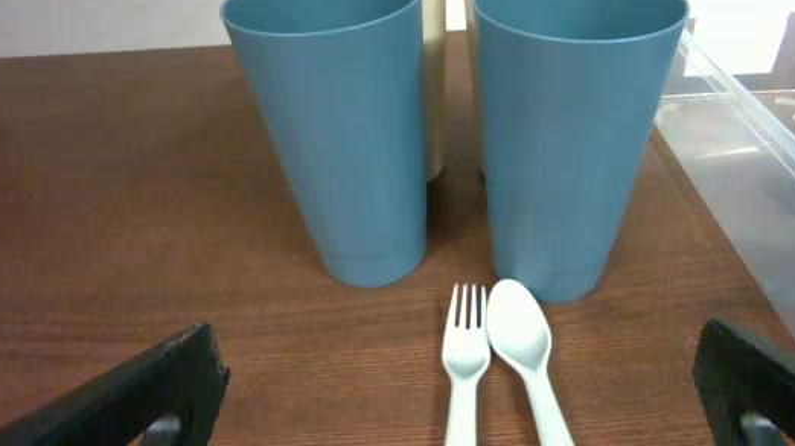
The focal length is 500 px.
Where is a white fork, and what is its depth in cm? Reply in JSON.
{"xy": [465, 338], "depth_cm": 26.7}
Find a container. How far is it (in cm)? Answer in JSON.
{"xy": [792, 200], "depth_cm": 23.4}
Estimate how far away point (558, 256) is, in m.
0.264
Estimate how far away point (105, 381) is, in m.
0.069
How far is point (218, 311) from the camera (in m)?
0.294
